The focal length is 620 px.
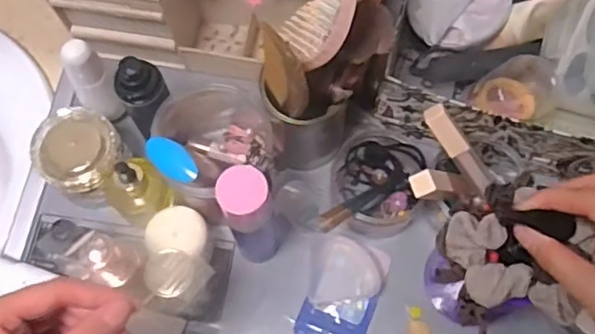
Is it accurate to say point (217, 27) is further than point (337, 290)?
Yes

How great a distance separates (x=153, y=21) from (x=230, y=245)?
209 millimetres

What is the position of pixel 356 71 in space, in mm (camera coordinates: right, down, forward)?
(45, -73, 472)

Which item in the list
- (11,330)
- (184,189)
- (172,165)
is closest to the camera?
(11,330)

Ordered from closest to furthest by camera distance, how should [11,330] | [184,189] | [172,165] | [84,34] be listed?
1. [11,330]
2. [172,165]
3. [184,189]
4. [84,34]

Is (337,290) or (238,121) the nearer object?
(337,290)

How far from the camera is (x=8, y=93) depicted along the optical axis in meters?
0.996

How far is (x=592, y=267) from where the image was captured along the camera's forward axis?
1.073 feet

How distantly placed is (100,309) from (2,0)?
2.411 ft

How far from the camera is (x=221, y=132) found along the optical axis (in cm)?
58.7

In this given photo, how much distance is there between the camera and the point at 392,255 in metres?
0.550

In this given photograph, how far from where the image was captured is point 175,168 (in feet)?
1.507

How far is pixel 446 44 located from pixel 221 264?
28.3 centimetres

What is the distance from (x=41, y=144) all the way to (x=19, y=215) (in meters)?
0.084

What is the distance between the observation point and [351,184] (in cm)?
58.3

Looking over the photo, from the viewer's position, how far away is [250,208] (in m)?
0.425

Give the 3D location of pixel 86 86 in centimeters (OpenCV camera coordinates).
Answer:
(-18.8, -7.2, 55.0)

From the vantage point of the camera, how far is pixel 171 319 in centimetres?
53.2

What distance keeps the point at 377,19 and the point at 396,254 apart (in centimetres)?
21.6

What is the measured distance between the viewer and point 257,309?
1.787 ft

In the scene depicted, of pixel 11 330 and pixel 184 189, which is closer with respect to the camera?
pixel 11 330

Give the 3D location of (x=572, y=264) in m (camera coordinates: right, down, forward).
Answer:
(0.149, 0.053, 0.335)

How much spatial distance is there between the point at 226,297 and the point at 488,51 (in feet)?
1.075
